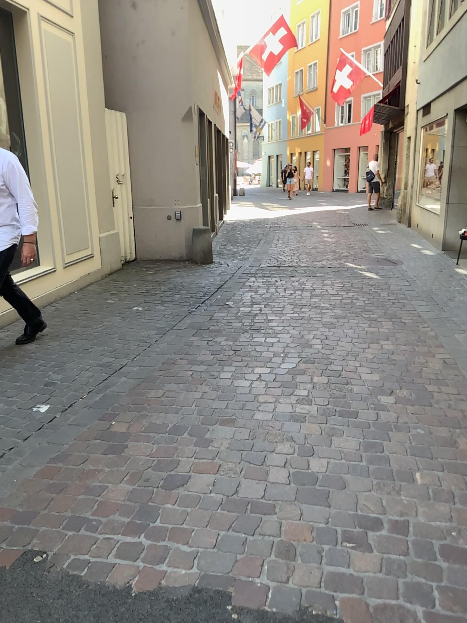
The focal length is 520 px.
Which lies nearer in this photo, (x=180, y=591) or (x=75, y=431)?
(x=180, y=591)

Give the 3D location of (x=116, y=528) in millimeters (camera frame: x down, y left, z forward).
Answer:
(839, 452, 1994)

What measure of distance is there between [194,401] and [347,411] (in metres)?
0.90

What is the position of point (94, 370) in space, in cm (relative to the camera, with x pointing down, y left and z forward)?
(43, 99, 368)

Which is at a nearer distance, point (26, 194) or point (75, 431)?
point (75, 431)

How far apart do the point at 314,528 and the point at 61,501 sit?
41.3 inches

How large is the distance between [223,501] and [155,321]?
283 cm

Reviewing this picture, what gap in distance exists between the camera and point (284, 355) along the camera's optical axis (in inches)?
153

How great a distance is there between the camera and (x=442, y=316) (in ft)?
16.1

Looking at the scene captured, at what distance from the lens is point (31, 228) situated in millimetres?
3654

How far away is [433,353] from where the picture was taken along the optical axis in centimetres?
390

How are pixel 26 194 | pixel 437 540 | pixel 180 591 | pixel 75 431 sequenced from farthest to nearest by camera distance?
pixel 26 194 > pixel 75 431 > pixel 437 540 > pixel 180 591

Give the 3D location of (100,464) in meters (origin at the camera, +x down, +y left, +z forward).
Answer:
(0.73, 0.63, 2.44)

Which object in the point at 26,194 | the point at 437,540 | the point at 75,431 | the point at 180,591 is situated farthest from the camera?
the point at 26,194

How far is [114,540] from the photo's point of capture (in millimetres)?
1928

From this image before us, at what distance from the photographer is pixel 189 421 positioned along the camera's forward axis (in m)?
2.87

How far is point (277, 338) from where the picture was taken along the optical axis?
14.1ft

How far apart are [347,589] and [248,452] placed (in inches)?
36.1

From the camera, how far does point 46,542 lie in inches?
75.9

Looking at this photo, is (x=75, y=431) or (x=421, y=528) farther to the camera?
(x=75, y=431)

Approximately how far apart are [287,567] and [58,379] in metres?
2.25

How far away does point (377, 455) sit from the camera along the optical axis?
249 centimetres

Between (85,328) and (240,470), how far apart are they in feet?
8.61
